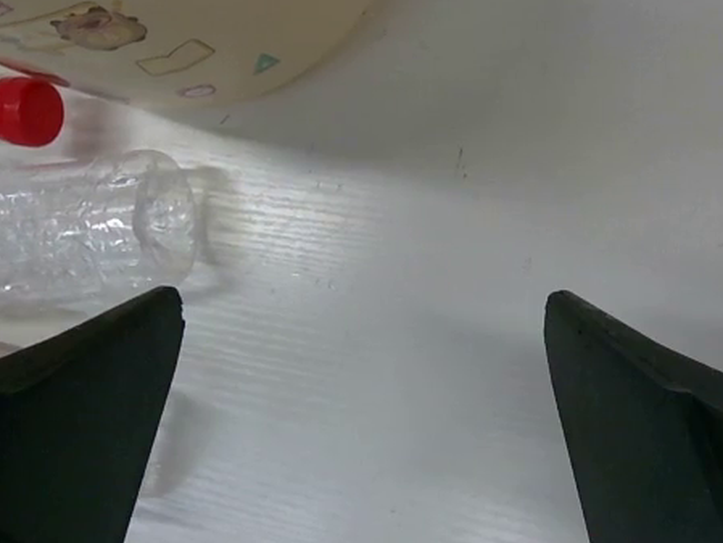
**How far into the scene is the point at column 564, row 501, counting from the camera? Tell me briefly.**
Its depth is about 28.0 centimeters.

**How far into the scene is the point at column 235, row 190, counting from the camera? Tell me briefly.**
Its depth is about 30.5 centimeters.

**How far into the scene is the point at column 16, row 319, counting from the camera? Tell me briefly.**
Its depth is about 32.6 centimeters.

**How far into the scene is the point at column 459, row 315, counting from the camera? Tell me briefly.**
Its depth is about 28.7 centimeters.

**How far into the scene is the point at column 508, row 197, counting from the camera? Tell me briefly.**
Its depth is about 28.2 centimeters.

